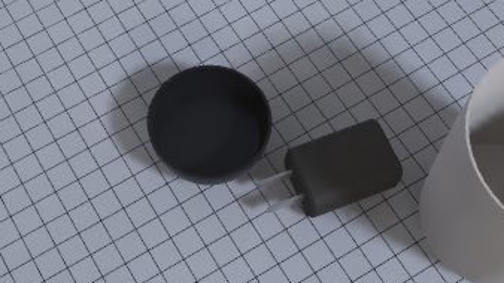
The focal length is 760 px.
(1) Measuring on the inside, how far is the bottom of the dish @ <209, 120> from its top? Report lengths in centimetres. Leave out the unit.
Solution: 1.8
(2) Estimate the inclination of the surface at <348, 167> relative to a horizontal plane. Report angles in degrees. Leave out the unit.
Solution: 0
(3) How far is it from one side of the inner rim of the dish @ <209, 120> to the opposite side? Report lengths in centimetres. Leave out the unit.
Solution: 5.6
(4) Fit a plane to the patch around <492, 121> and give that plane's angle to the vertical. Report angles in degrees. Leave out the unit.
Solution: 5
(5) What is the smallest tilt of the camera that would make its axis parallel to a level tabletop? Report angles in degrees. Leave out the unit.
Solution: 67
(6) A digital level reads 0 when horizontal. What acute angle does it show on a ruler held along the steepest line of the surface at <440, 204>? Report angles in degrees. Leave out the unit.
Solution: 86
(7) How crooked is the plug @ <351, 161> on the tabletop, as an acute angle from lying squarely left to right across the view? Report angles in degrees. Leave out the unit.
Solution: 23
